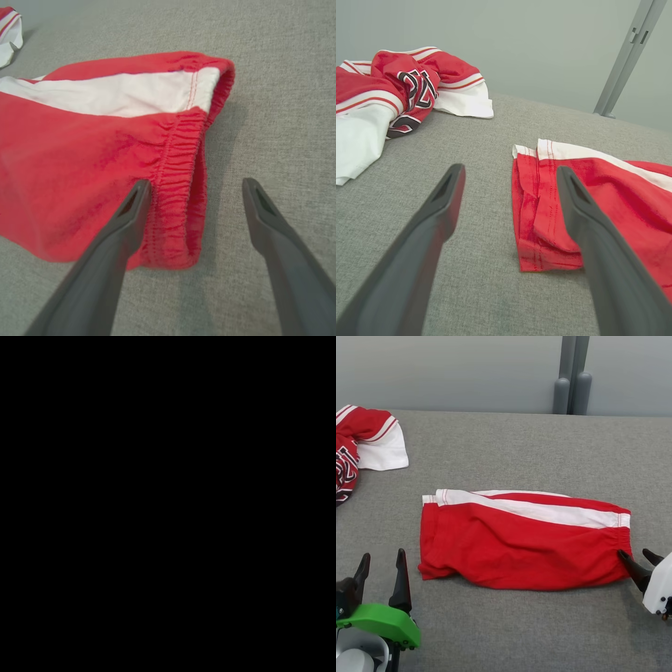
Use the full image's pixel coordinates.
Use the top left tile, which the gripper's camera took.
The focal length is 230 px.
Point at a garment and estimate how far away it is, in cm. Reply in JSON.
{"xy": [76, 159], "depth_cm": 14.7}
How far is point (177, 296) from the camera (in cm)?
12.2
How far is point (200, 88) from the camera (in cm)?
12.0
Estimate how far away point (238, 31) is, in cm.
18.1
